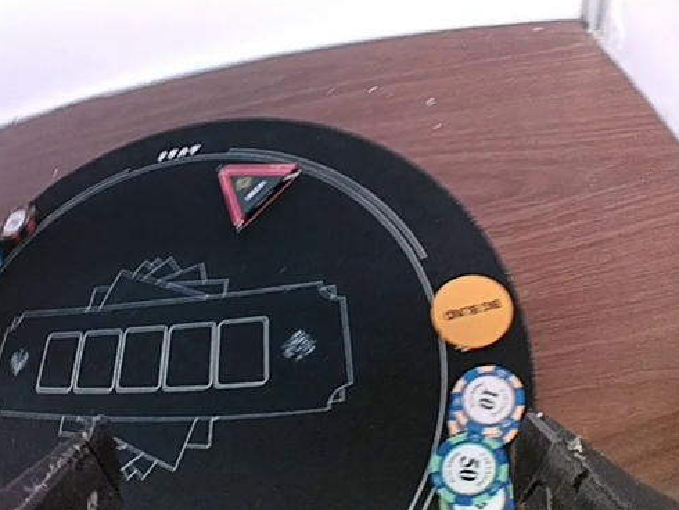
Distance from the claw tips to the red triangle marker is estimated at 11 inches.
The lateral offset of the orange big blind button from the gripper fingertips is 4 inches right.
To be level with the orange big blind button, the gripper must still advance 6 inches.
